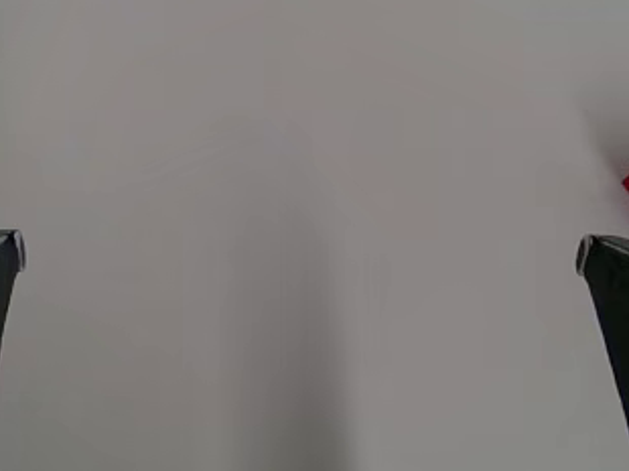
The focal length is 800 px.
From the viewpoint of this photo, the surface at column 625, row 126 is 9 inches away.
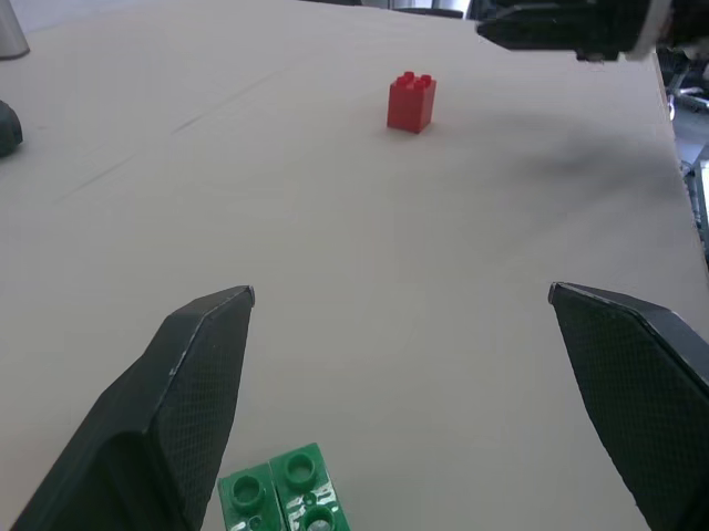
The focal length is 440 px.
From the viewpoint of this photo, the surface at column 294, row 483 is 5 inches away.
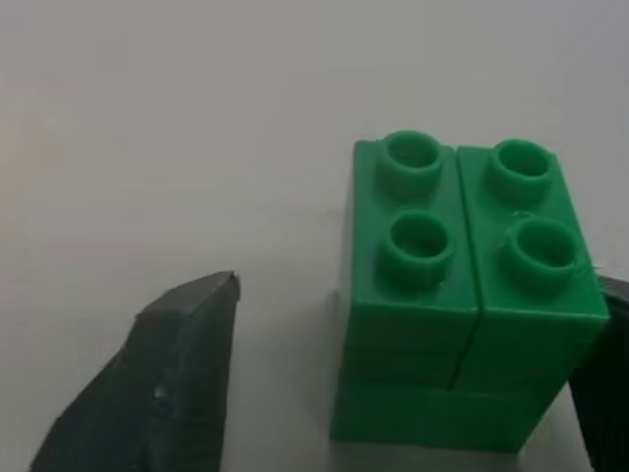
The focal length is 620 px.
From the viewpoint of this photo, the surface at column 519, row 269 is 3 inches away.
